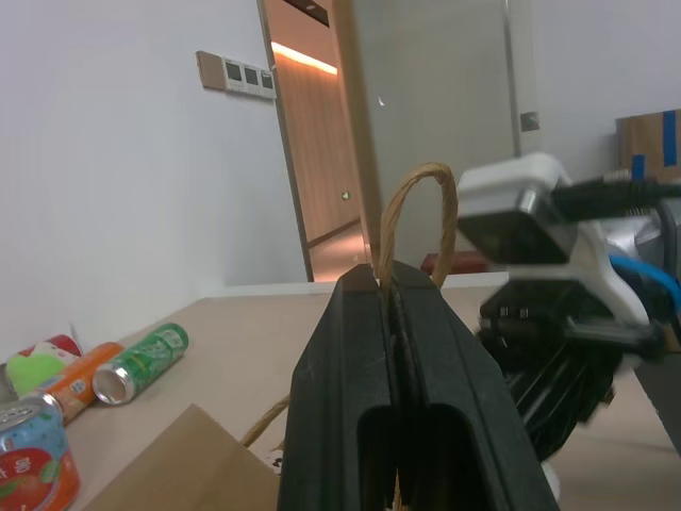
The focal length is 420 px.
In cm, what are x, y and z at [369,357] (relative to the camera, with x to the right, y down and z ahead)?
(0.4, 1.5, 6.2)

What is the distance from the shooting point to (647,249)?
20.2 centimetres

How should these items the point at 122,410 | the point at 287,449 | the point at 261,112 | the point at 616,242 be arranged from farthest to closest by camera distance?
the point at 261,112
the point at 122,410
the point at 616,242
the point at 287,449

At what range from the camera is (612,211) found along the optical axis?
148mm

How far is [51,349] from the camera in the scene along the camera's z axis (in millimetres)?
550

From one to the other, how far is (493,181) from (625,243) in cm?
9.1

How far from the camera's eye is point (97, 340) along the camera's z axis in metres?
0.690

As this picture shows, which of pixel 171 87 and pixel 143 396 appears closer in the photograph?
pixel 143 396

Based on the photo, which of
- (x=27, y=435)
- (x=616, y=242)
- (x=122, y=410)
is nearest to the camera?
(x=616, y=242)

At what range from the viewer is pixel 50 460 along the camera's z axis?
324mm

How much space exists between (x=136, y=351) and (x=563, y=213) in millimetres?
524

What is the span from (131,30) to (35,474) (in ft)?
2.616

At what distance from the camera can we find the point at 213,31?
1.002 m

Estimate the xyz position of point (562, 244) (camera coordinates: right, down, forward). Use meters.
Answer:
(0.085, -0.005, 0.158)

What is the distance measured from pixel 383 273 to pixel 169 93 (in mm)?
933

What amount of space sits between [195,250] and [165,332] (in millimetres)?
348

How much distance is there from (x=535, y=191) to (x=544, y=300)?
4.8cm

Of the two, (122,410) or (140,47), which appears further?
(140,47)

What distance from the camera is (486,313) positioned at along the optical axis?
184 millimetres

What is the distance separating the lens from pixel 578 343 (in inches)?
6.33

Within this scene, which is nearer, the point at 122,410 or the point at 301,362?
the point at 301,362

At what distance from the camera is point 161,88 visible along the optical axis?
2.794ft

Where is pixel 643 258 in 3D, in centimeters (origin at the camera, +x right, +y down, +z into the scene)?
(14.8, 0.0, 20.1)
